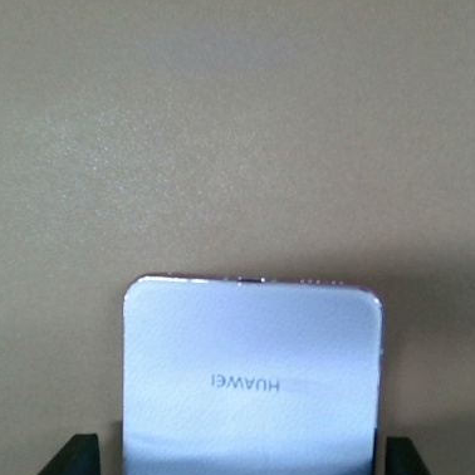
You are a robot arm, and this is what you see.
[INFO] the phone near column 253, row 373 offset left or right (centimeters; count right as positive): 0.3
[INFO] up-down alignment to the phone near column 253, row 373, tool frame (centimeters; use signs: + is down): -3.3
